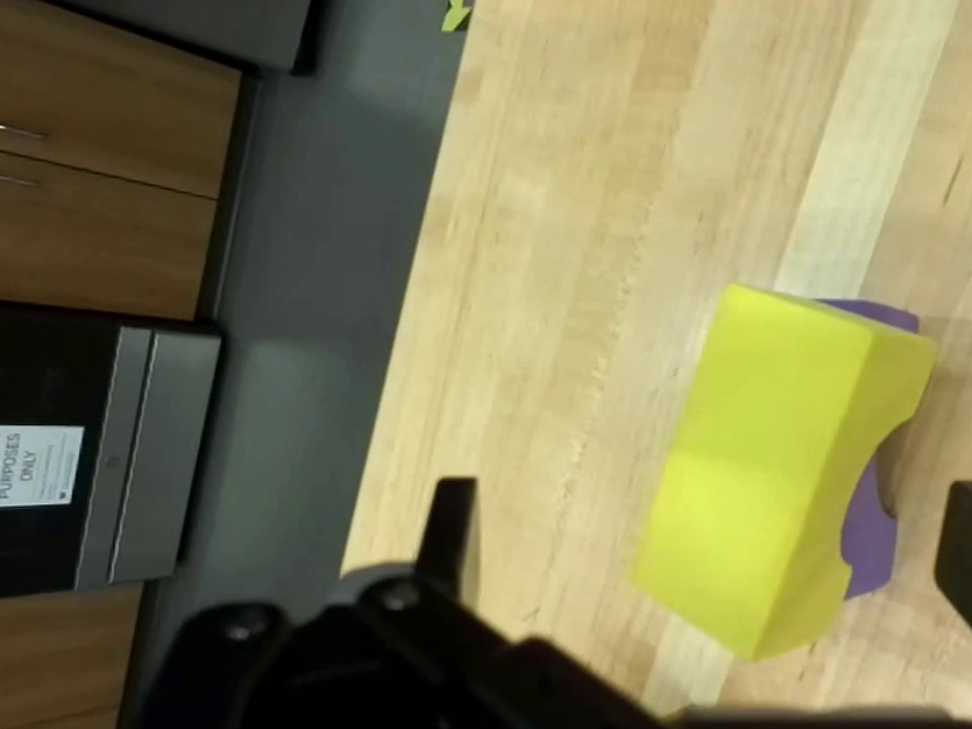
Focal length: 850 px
> Reading the picture downward from its upper edge, which comes last, the yellow block at <810, 376> or the purple block at <866, 549>?
the purple block
> Working up from the photo's lower edge, would the purple block at <866, 549> be met later than the yellow block at <810, 376>?
no
> Pushing the purple block at <866, 549> leftward: does that bring it nearer the image centre?
yes
